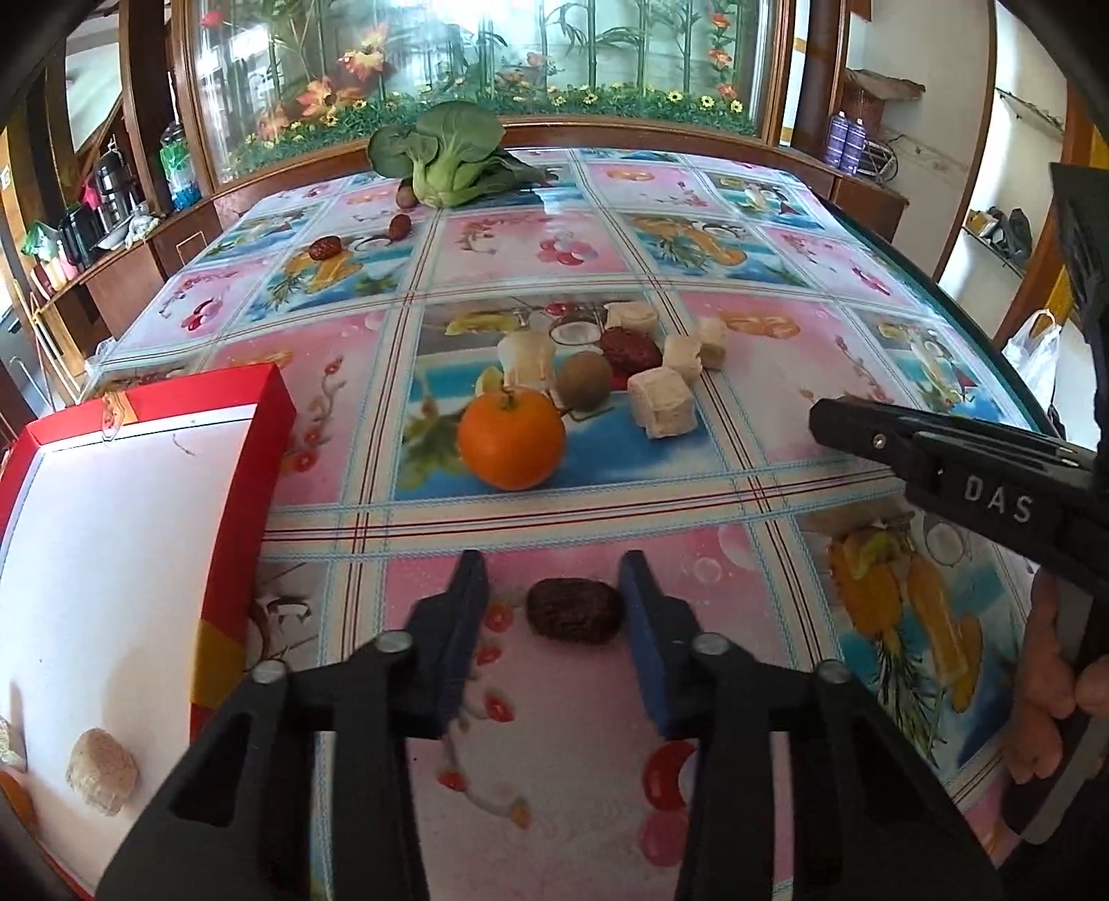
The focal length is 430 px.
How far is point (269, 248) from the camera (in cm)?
31.1
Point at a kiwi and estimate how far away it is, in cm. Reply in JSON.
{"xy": [584, 380], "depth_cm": 16.2}
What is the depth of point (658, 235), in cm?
29.2
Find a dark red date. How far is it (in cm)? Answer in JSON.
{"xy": [574, 612], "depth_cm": 11.0}
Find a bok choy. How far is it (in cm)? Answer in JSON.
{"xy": [444, 156], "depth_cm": 29.6}
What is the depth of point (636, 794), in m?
0.09
